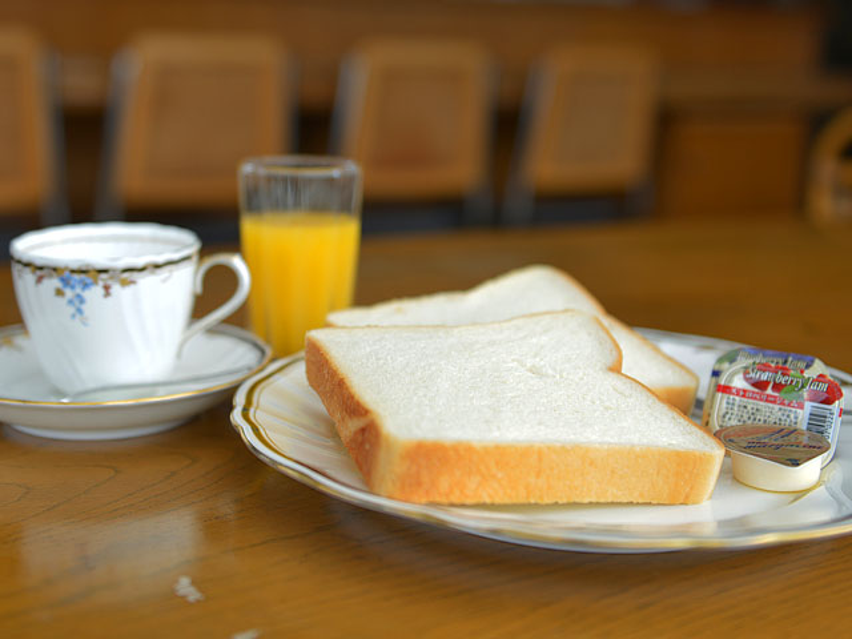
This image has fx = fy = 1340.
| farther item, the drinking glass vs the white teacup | The drinking glass. |
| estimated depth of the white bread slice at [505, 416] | 43.7 centimeters. |
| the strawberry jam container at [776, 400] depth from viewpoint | 46.5 centimeters. |
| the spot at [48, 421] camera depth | 47.6 centimeters. |
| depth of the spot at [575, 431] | 43.4 centimeters. |
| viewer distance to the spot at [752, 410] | 47.0 centimeters. |
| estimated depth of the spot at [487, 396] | 45.2 centimeters. |
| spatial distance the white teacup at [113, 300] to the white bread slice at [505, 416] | 15.9 centimeters. |
